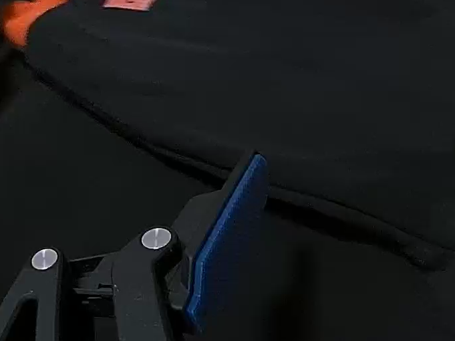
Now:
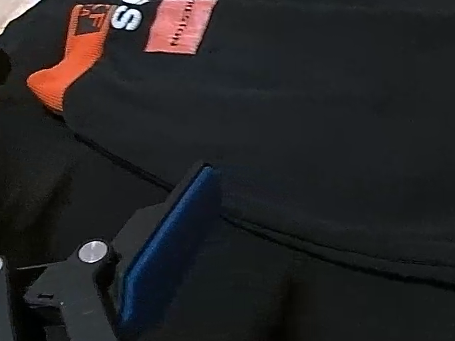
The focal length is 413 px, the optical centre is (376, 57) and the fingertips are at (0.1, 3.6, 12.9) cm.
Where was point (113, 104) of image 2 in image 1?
[70, 44]
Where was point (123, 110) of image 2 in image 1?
[77, 49]
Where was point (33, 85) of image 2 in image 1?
[2, 23]
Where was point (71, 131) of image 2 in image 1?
[30, 67]
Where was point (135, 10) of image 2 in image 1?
out of view
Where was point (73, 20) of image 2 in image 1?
out of view
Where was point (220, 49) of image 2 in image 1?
[171, 8]
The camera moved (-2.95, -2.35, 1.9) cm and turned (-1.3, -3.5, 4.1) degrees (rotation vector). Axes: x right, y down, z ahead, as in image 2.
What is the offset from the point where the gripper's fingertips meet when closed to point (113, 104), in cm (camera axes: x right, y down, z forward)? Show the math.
Match in image 1: (70, 44)
Lens distortion: too large to triangulate
Estimated depth ≈ 19.4 cm
Right of the camera ≈ -14.6 cm
Down from the camera ≈ 2.6 cm
From the fingertips = (right, down, depth) - fingertips = (-14.6, 2.6, 19.4) - (0.1, 3.6, 12.9) = (-14.7, -1.0, 6.5) cm
Between the fingers? no
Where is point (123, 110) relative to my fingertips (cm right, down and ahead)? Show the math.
Match in image 1: (77, 49)
Lens distortion: too large to triangulate
Estimated depth ≈ 19.2 cm
Right of the camera ≈ -13.8 cm
Down from the camera ≈ 2.8 cm
From the fingertips = (right, down, depth) - fingertips = (-13.8, 2.8, 19.2) - (0.1, 3.6, 12.9) = (-13.9, -0.8, 6.3) cm
Between the fingers? no
